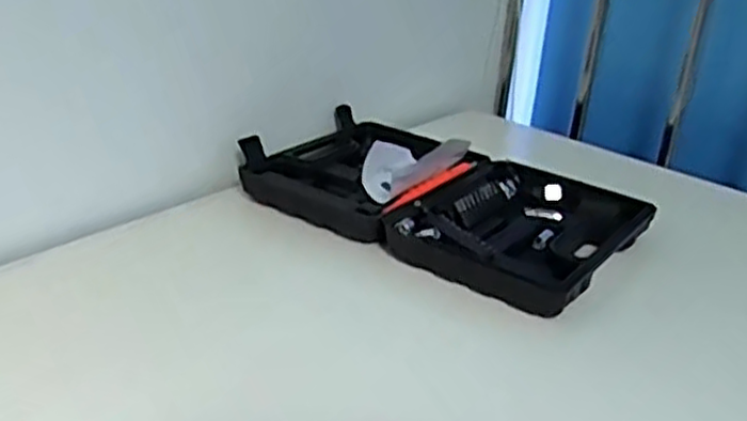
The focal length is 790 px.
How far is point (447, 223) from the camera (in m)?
0.706
